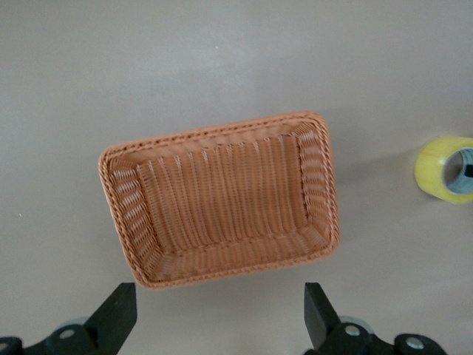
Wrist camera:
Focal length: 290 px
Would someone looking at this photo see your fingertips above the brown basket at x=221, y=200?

No.

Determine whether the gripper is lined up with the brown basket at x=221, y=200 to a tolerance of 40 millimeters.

Yes.

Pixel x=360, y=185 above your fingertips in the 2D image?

Yes.

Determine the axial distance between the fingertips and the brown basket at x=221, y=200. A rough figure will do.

333 millimeters.

